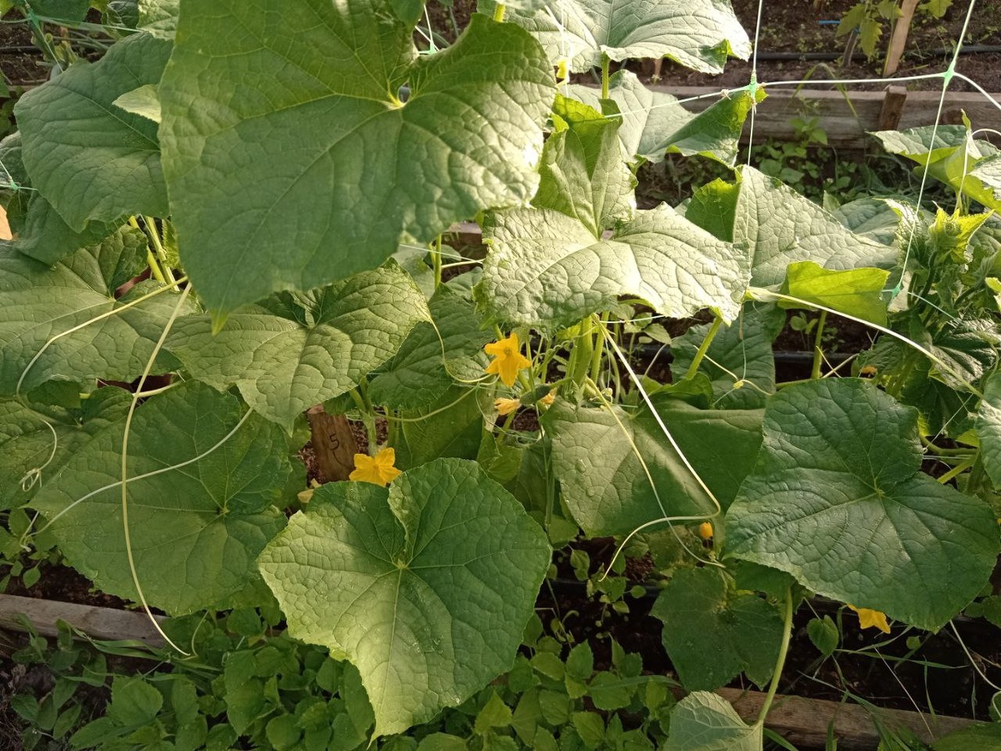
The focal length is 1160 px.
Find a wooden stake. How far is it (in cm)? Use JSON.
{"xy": [331, 445], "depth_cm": 92.9}
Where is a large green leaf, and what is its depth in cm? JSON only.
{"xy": [411, 584], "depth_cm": 71.0}
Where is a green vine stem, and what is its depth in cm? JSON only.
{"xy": [779, 661], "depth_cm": 72.7}
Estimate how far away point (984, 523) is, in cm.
66.0
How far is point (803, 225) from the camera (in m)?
0.76
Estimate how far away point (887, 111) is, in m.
1.21
